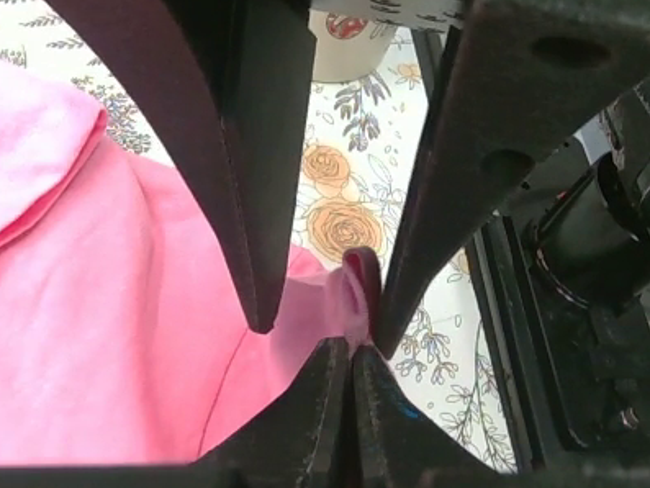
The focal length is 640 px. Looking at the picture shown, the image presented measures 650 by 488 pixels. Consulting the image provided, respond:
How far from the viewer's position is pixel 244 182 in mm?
120

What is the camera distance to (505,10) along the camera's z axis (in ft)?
0.20

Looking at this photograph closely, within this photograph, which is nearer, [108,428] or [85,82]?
[108,428]

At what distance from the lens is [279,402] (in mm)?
103

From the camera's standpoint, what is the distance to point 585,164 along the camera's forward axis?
38.5 cm

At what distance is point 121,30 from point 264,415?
58 millimetres

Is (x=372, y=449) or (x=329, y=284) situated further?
(x=329, y=284)

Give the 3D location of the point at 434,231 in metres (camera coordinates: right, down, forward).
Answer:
(0.020, -0.002, 0.117)

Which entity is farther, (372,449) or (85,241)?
(85,241)

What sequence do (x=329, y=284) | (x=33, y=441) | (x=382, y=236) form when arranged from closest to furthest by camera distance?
(x=329, y=284)
(x=33, y=441)
(x=382, y=236)

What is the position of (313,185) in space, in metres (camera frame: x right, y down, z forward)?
(-0.005, -0.029, 0.324)

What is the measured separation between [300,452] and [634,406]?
0.27 metres

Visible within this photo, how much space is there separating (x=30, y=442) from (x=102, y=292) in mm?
61

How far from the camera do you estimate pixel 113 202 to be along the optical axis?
26.3cm

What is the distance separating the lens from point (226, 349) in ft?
0.85

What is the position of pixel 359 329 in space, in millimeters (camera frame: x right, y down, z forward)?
(8, 20, 147)

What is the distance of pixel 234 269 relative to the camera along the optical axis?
14.1cm

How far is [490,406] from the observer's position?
0.28 metres

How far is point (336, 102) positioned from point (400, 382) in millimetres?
167

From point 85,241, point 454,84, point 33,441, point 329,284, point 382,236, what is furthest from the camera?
point 382,236

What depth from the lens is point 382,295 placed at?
14.5 centimetres

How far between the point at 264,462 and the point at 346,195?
25.4cm

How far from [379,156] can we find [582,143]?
0.480 ft
